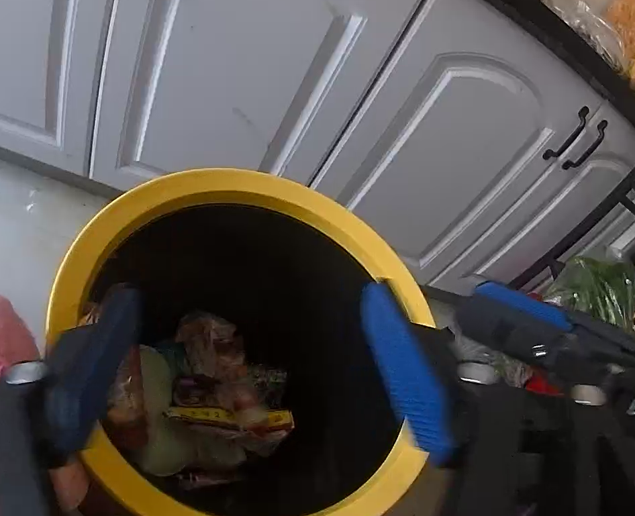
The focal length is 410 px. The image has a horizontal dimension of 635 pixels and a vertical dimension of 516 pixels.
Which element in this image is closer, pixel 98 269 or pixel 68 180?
pixel 98 269

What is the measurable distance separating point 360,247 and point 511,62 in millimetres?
418

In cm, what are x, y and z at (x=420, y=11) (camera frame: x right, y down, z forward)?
(15.0, -31.6, 46.9)

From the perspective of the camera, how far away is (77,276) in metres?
0.214

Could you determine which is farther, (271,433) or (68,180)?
(68,180)

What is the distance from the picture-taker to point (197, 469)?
0.378 meters

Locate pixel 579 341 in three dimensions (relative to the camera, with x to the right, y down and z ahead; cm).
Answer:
(10.1, 3.5, 13.3)

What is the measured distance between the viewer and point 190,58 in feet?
1.704

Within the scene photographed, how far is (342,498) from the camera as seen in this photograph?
0.779 feet

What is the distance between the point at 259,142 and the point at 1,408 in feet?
2.060

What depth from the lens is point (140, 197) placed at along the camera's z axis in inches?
10.32

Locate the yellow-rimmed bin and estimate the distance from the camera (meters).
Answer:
(86, 248), 0.224 meters

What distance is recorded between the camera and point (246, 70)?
0.540 m

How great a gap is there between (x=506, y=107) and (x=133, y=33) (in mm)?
585

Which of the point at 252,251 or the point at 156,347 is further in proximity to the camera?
the point at 156,347

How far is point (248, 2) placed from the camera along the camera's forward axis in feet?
1.495

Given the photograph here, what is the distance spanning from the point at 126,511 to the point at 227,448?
0.746 feet

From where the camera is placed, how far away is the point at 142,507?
16.4 centimetres
